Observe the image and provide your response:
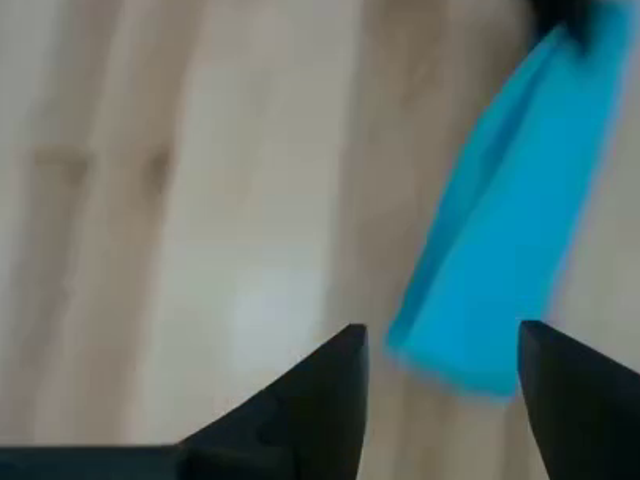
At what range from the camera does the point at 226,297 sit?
26.1 cm

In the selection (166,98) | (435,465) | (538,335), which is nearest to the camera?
(538,335)

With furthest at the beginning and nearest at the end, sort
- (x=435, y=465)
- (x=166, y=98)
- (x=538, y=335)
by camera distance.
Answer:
(x=166, y=98)
(x=435, y=465)
(x=538, y=335)

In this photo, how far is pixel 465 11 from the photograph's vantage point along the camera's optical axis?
0.27 m

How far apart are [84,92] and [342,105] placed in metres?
0.14

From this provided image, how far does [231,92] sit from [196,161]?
4.2cm

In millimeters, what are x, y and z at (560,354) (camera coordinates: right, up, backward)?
(41, -19, -81)

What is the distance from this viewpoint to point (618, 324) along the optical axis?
0.22 metres

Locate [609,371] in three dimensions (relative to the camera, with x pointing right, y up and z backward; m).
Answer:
(0.045, -0.020, -0.073)

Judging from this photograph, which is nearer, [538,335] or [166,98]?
[538,335]

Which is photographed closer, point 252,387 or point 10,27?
point 252,387

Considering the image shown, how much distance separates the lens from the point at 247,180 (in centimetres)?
27.1

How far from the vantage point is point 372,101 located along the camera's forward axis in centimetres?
26.6

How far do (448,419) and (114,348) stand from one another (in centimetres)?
16.7

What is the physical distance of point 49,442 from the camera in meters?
0.27

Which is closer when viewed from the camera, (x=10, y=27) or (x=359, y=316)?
(x=359, y=316)

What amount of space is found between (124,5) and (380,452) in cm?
27.7

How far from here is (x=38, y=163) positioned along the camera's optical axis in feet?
0.97

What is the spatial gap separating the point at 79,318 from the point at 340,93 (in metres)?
0.17

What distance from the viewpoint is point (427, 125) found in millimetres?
258

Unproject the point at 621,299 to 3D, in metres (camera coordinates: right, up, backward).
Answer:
(0.142, -0.028, -0.222)

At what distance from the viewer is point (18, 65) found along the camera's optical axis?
1.023 ft

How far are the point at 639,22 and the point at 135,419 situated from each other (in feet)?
1.06
